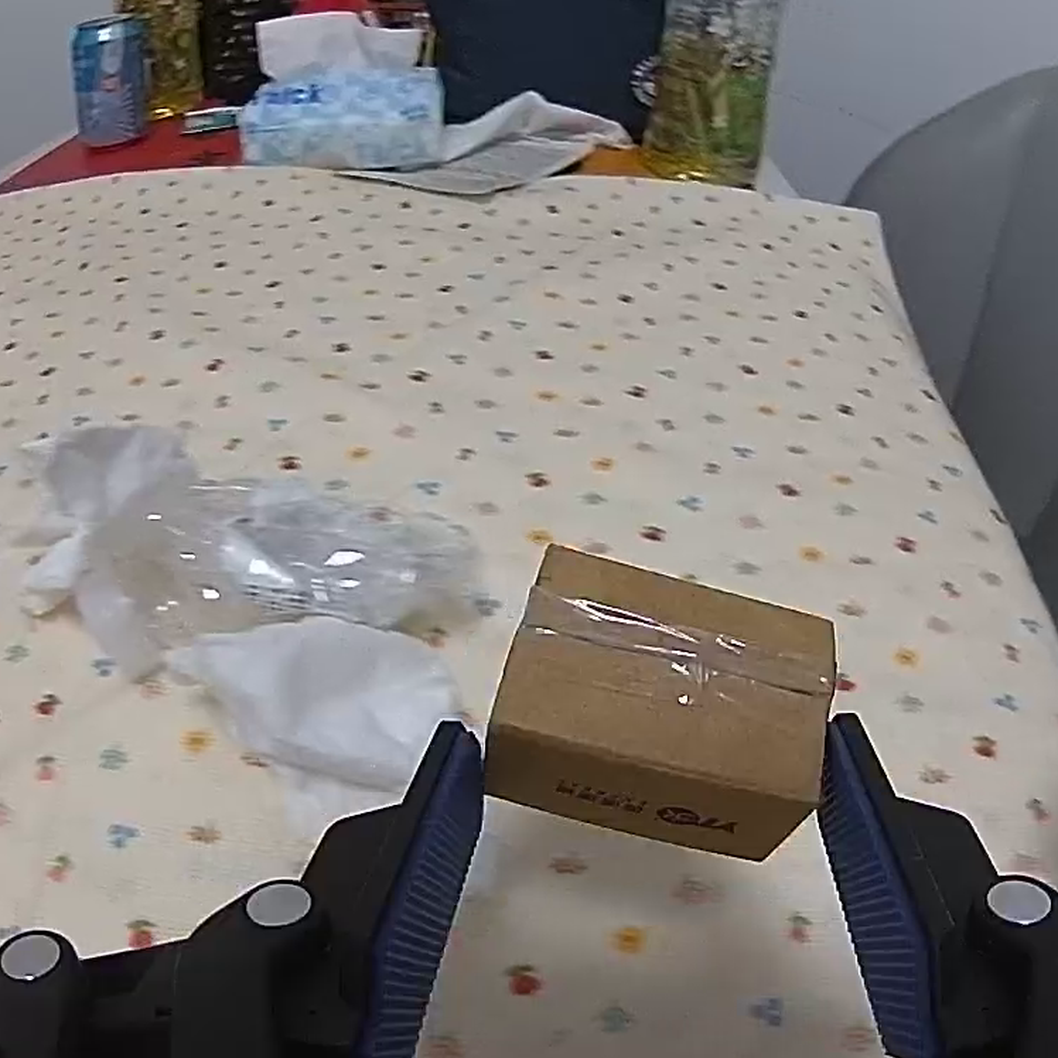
To turn away from the white tissue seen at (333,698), should the wrist camera pan right or left?
1) left
2) right
2
If the photo were rotated a quarter turn clockwise, would the white tissue end up nearer the bottom or top?
1) bottom
2) top
2
